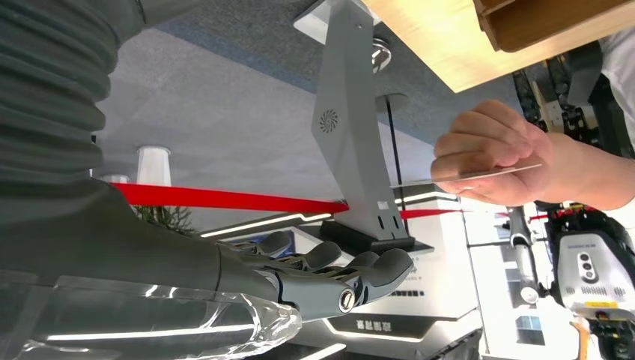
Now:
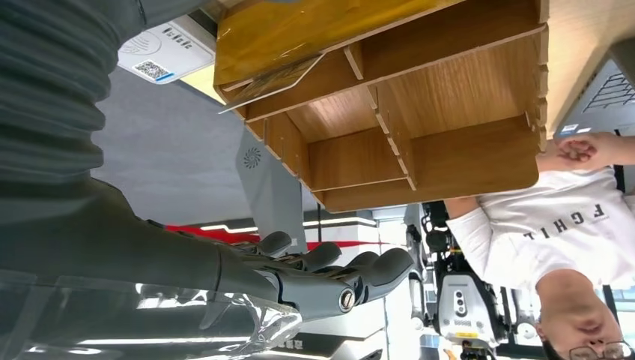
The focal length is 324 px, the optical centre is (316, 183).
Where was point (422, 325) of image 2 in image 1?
[537, 296]
